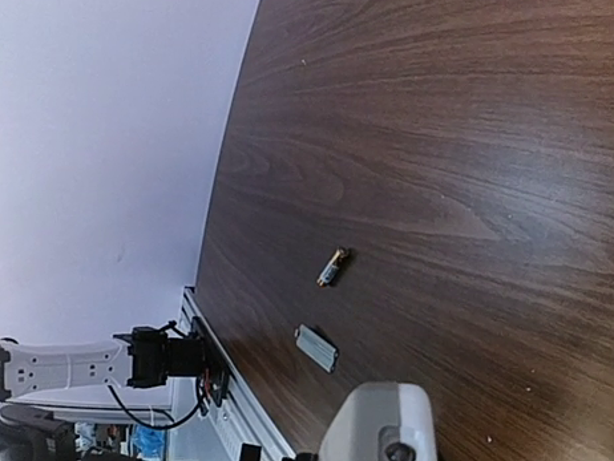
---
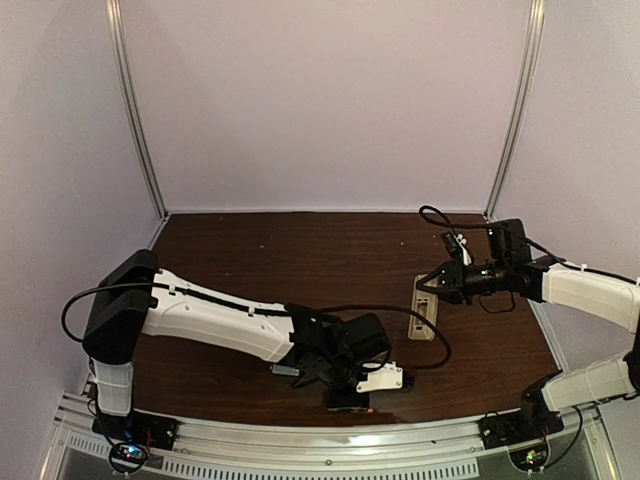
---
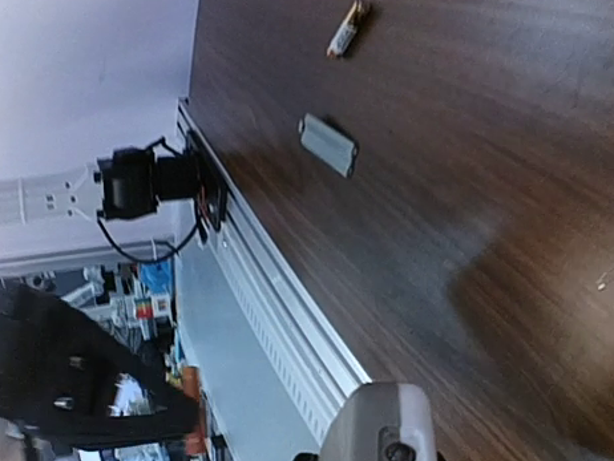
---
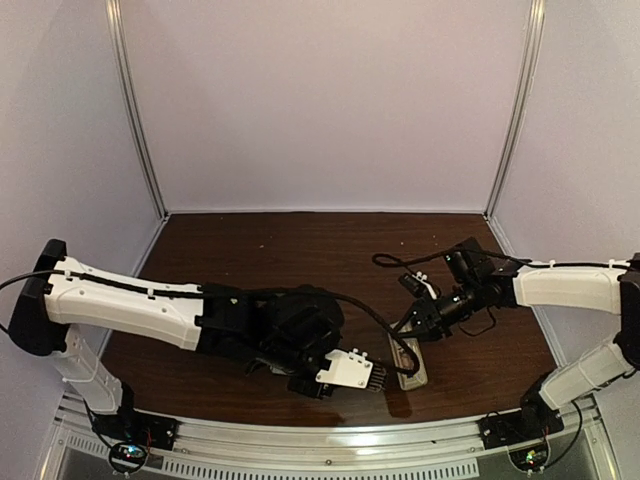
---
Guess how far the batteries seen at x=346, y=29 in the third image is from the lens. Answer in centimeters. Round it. 26
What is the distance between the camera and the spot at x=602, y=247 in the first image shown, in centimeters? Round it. 19
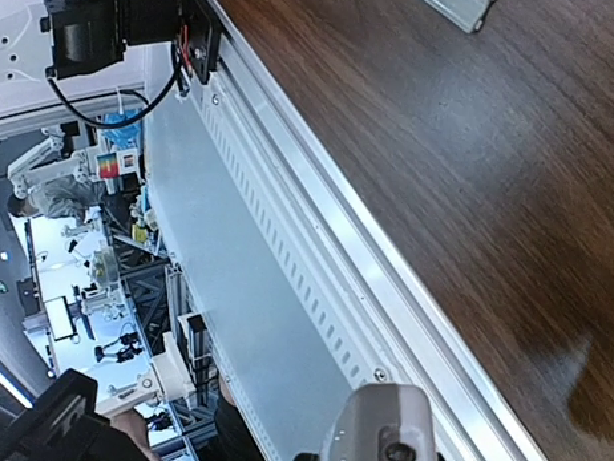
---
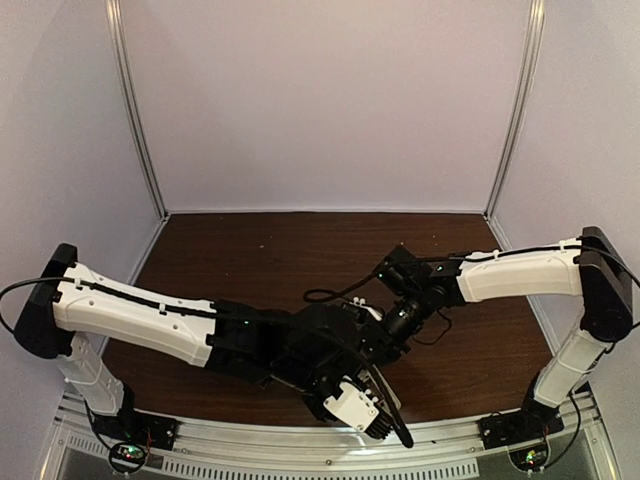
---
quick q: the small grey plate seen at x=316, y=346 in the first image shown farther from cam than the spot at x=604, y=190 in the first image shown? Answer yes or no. yes
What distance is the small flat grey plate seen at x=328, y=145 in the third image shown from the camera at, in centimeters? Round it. 30
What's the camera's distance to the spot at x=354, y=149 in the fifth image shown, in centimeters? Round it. 24
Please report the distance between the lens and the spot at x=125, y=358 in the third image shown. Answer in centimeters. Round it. 20
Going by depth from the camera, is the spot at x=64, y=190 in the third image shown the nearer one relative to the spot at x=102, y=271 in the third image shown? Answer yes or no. yes
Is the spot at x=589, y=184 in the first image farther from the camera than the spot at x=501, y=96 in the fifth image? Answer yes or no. yes
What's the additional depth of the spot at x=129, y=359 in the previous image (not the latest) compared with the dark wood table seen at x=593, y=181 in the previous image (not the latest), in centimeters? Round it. 332
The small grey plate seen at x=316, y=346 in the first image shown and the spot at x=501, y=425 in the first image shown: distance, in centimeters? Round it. 20
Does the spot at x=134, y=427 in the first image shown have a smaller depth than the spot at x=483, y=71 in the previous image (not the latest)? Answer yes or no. no
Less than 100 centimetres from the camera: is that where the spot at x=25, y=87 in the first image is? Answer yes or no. yes
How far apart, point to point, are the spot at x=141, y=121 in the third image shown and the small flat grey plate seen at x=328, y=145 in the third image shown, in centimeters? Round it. 55
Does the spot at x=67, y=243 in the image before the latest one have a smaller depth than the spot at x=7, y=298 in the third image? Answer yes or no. no
